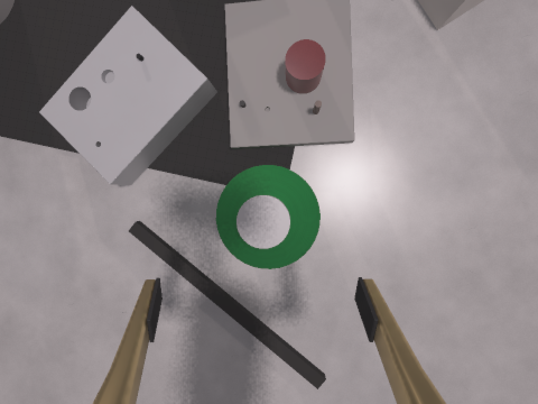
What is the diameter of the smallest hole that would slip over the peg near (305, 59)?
3.0 centimeters
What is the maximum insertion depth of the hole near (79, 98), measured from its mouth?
3.2 centimeters
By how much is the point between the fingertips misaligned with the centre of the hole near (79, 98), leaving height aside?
19.7 centimeters
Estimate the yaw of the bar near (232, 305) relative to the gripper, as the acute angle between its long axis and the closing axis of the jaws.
39 degrees
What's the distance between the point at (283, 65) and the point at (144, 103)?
12.1 centimeters
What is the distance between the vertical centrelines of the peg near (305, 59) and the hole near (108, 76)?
15.8 centimeters
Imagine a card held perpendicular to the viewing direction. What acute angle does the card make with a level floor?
3 degrees
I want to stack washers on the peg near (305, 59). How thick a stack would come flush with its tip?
4.7 centimeters
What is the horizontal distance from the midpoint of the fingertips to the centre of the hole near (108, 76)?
18.9 centimeters
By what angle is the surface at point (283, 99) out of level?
0 degrees
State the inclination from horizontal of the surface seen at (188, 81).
0 degrees
